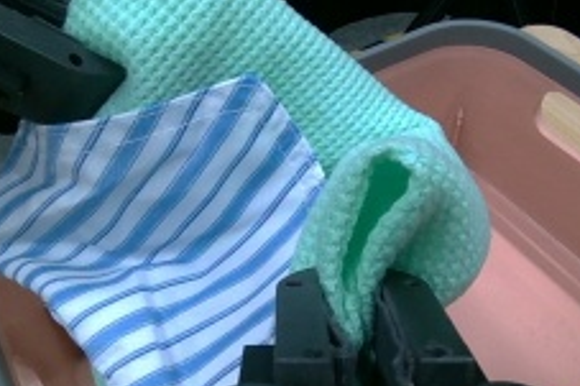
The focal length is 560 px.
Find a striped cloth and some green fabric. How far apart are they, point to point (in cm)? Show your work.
Striped cloth: pixel (141, 221), depth ≈ 12.8 cm
Green fabric: pixel (195, 26), depth ≈ 12.1 cm
Offset in the image plane ≈ 4.4 cm
Depth offset = 12.8 - 12.1 = 0.7 cm
Total distance = √(offset in the image plane² + depth offset²) = √(4.4² + 0.7²) = 4.5 cm
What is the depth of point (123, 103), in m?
0.126
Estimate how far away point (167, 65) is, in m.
0.123
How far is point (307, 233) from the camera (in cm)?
10.4
